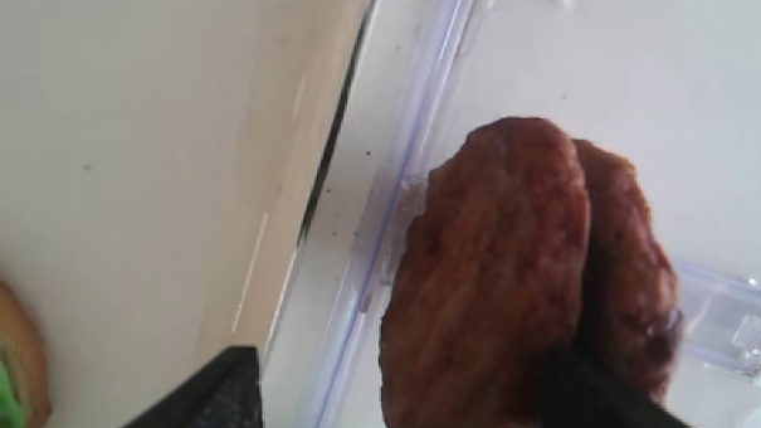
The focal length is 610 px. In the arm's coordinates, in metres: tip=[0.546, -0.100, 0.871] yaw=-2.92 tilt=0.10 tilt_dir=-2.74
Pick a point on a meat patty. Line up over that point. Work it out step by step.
Meat patty: at (487, 283)
Spot straight below the gripper: (399, 364)
Offset right in the picture ≈ 0.018 m
Offset up in the picture ≈ 0.019 m
Picture right, in the arm's axes = (cos(yaw), sin(yaw)) = (cos(-2.92), sin(-2.92)) = (-0.976, -0.220)
Picture up, in the arm's axes = (-sin(yaw), cos(yaw)) = (0.220, -0.976)
Move = offset right × picture right + offset up × picture up = 0.018 × (-0.976, -0.220) + 0.019 × (0.220, -0.976) = (-0.013, -0.023) m
Goal = tip + move = (0.546, -0.100) + (-0.013, -0.023) = (0.533, -0.123) m
Distance to move = √((-0.013)² + (-0.023)²) = 0.026 m
Lined up before moving (within 0.02 m)? 0.026 ≥ 0.02, so no
